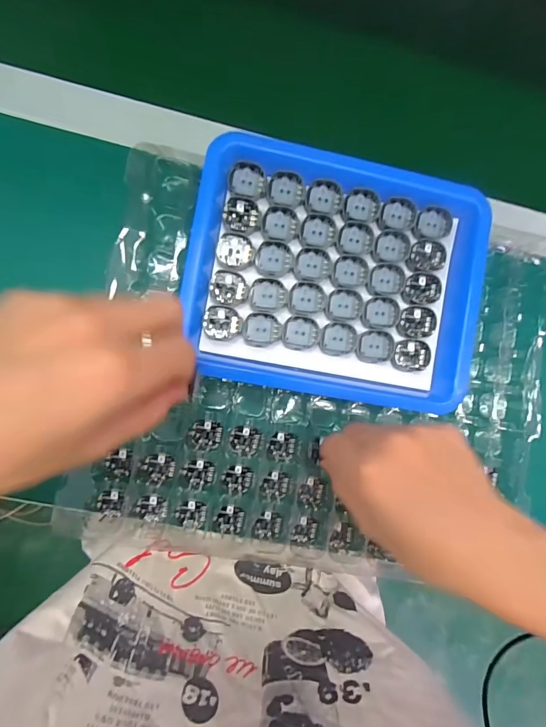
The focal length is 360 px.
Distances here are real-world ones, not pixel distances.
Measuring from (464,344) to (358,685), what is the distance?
0.854 ft

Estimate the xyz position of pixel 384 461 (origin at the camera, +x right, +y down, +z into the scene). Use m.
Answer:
(0.058, 0.051, 0.188)

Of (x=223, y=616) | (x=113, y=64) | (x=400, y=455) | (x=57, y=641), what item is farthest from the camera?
(x=113, y=64)

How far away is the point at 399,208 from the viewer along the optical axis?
0.911 ft

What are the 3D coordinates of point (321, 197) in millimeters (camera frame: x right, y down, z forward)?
(37, -125, 272)

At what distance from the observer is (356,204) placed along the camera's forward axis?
0.274m

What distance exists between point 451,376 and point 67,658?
0.316m

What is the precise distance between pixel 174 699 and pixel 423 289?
33.5cm

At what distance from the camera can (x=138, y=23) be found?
951 millimetres

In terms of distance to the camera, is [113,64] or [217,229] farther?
[113,64]

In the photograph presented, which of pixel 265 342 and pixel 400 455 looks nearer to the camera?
pixel 400 455

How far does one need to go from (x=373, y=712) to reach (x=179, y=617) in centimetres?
15.3

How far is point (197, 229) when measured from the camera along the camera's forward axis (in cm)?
25.2

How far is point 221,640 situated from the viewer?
0.941 ft

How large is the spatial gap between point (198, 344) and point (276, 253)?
9.0cm

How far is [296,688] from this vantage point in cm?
26.2

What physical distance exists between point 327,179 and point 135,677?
1.218ft

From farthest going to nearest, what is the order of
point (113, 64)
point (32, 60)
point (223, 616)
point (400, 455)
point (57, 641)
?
point (113, 64), point (32, 60), point (223, 616), point (57, 641), point (400, 455)

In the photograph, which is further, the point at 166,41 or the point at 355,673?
the point at 166,41

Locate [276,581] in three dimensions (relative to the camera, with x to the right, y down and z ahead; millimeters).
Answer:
(3, 206, 340)

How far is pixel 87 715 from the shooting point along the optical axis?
211 millimetres

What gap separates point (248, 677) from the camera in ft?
0.873

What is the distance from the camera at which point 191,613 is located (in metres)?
0.297
